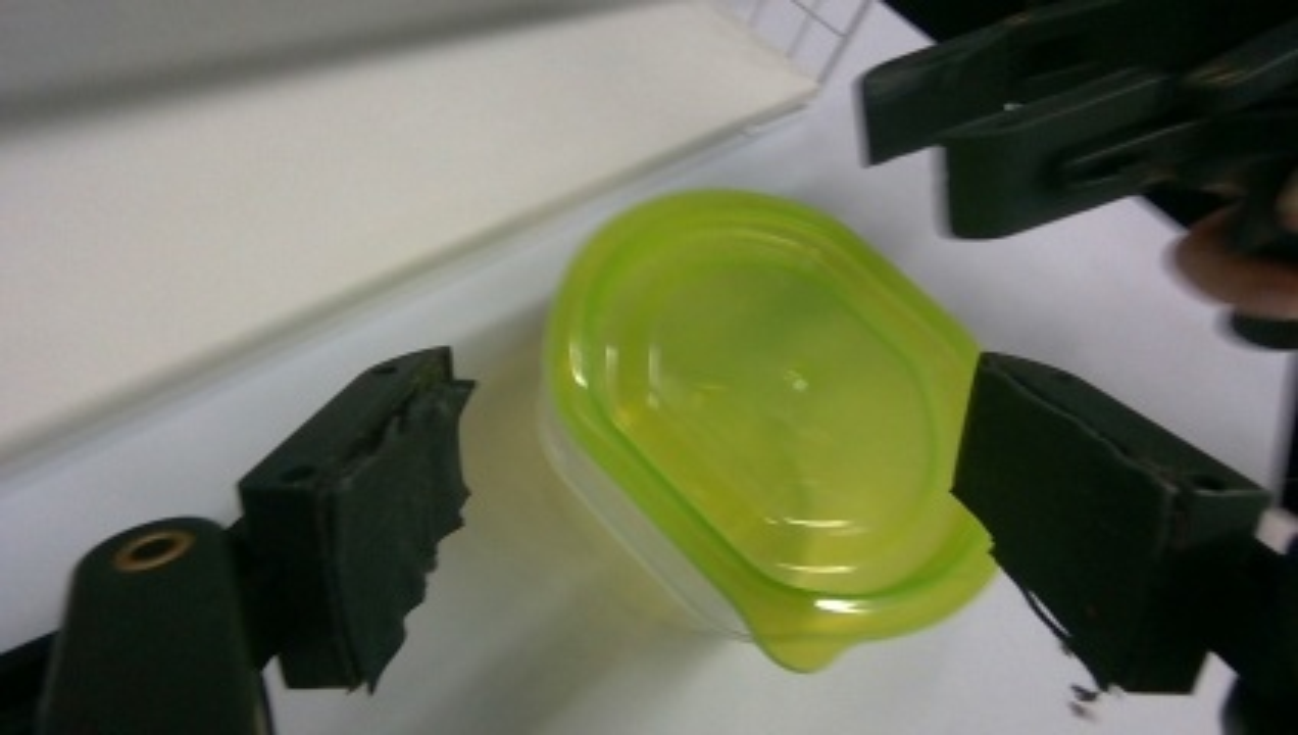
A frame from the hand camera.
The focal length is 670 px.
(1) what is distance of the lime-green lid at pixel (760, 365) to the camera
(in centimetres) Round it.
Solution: ~15 cm.
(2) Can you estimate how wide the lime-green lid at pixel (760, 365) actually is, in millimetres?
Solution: ~101 mm.
